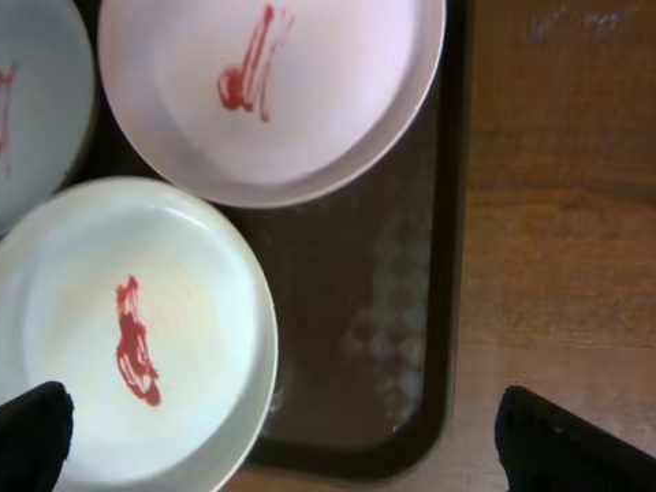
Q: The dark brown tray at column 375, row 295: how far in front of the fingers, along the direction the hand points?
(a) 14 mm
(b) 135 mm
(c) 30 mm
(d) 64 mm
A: b
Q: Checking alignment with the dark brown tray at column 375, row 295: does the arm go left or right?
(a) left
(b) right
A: b
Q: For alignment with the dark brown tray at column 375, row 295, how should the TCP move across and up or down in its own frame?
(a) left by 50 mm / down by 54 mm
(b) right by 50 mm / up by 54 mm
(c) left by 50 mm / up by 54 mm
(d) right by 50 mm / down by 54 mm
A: d
